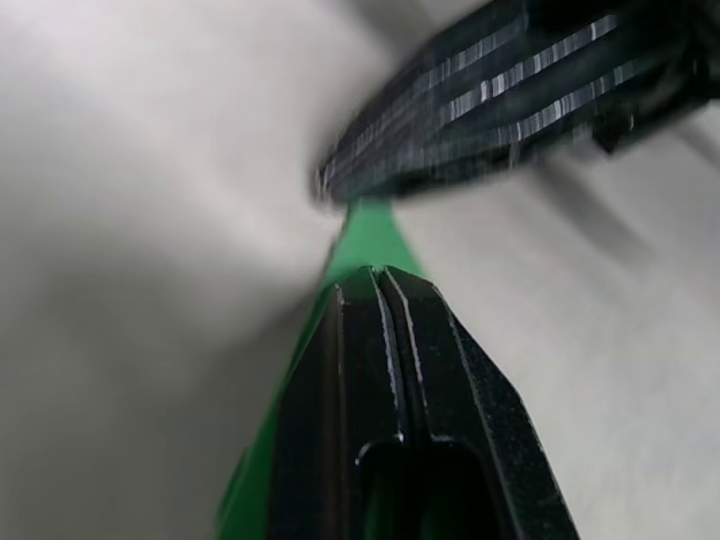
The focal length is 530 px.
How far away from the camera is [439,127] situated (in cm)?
10.1

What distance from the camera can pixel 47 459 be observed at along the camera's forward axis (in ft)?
0.247

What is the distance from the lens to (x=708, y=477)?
114 mm

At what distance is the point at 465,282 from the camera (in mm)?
117

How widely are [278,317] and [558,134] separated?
63 millimetres

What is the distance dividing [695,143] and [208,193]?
147 mm

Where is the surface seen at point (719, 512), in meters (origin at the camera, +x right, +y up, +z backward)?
(0.072, -0.049, -0.110)

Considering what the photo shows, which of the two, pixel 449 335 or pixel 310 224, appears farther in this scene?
pixel 310 224

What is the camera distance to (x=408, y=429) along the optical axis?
61 mm

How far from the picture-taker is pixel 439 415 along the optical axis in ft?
0.201

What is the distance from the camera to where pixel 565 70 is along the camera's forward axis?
0.100 metres

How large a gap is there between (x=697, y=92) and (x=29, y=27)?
14.9cm

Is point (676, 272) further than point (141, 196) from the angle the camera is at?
Yes

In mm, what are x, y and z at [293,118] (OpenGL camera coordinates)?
(-16, 35, -123)

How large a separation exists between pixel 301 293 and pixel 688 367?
0.092 meters

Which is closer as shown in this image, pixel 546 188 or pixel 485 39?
pixel 485 39

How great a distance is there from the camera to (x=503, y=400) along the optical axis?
0.215ft

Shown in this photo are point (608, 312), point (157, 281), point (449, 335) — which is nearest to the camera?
point (449, 335)

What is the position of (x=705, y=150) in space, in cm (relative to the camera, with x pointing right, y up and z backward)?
(10.6, 3.7, -16.4)

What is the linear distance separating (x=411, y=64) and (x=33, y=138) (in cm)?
7.7

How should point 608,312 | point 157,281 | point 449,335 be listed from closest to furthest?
point 449,335
point 157,281
point 608,312

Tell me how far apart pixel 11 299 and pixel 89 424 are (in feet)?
0.090

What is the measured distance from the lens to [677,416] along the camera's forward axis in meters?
0.119
